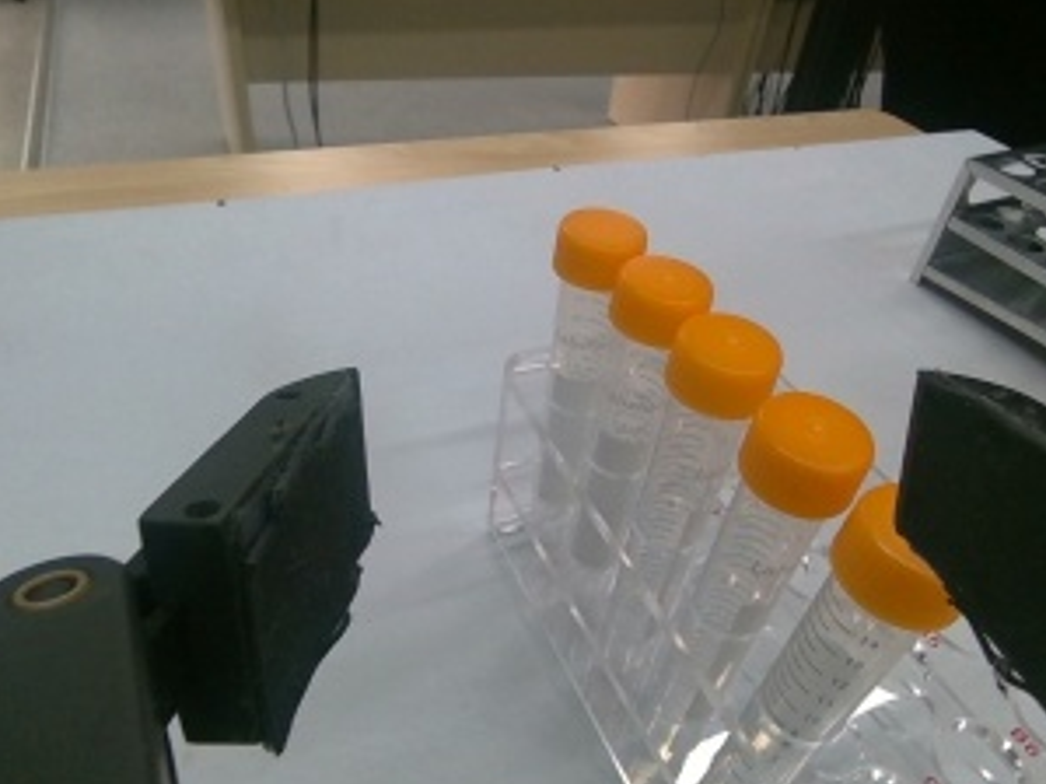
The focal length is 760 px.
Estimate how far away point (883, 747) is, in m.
0.210
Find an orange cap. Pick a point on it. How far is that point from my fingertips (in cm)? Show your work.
Where the fingertips would meet: at (623, 420), depth: about 11.2 cm
Orange cap: at (806, 456), depth: about 12.2 cm
Ahead = object depth - fingertip depth = 12.2 - 11.2 = 1.0 cm
Right of the fingertips: about 3.0 cm
Down from the fingertips: about 0.6 cm
Straight-line distance = sqrt(ahead^2 + right^2 + down^2) = sqrt(1.0^2 + 3.0^2 + 0.6^2) = 3.2 cm
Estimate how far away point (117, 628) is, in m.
0.058
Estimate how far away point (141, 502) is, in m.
0.246
